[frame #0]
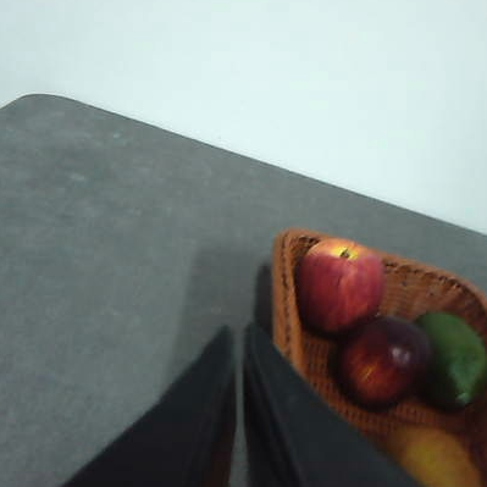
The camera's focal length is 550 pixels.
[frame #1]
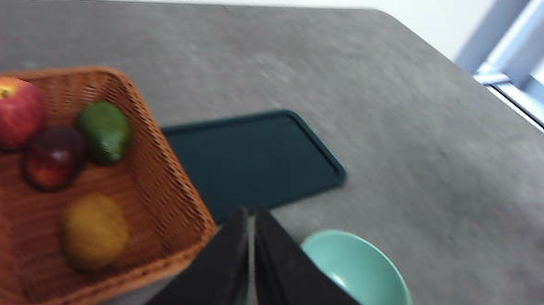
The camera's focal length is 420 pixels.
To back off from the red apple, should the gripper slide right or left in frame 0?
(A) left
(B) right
A
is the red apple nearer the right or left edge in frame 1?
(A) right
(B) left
B
